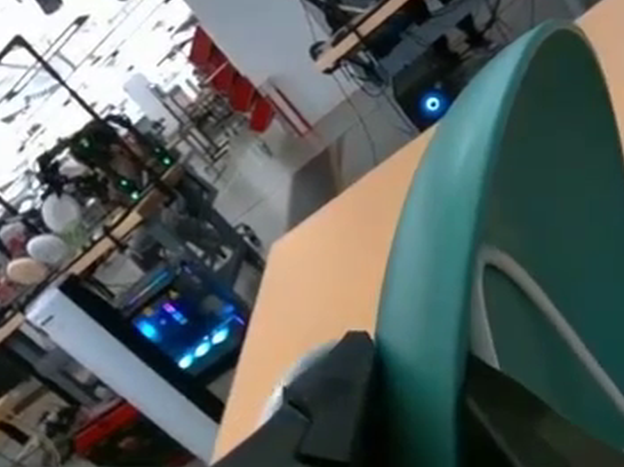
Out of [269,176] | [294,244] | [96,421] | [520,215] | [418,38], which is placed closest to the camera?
[520,215]

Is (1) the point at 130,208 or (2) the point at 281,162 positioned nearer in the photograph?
(1) the point at 130,208

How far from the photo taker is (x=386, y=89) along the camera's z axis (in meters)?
2.819

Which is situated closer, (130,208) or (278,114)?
(130,208)

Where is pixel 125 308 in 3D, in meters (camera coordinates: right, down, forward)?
(-0.914, 0.369, 2.839)

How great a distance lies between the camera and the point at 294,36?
522.9 centimetres

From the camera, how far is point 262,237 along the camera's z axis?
4.209 metres

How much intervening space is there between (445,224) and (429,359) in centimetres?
2.0

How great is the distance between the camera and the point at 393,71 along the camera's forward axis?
2.883 metres

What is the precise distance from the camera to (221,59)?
17.512 feet

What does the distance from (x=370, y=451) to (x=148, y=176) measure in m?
3.327

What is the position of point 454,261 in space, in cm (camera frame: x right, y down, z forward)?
(2.1, 0.4, 8.2)

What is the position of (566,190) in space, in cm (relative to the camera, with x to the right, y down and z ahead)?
(7.5, -1.3, 16.8)

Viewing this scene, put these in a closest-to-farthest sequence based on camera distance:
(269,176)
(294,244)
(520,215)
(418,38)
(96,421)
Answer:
(520,215), (294,244), (96,421), (418,38), (269,176)

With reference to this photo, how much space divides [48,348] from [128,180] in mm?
1106

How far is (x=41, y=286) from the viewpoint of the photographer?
301.3 centimetres

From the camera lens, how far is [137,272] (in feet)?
10.028

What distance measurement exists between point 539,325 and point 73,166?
11.134 ft

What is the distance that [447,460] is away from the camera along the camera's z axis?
0.076m

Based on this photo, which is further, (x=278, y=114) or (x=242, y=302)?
(x=278, y=114)

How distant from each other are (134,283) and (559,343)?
307.6 centimetres

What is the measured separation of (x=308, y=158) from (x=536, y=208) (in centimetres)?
493.8

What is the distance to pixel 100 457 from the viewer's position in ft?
7.695
